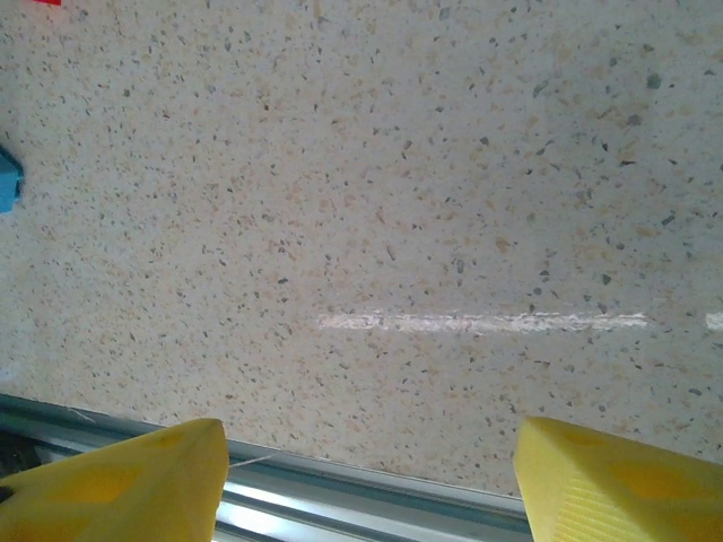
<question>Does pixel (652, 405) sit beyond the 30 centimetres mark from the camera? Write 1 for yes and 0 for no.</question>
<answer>0</answer>
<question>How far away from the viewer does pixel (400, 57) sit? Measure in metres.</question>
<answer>It's about 0.143 metres away.</answer>
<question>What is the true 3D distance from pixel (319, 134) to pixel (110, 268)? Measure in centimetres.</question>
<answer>It's about 15.8 centimetres.</answer>
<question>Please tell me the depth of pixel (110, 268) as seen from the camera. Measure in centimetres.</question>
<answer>The depth is 24.7 centimetres.</answer>
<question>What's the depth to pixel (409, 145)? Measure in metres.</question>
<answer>Roughly 0.152 metres from the viewpoint.</answer>
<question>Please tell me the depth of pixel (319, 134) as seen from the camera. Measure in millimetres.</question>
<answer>Pixel (319, 134) sits about 165 millimetres away.</answer>
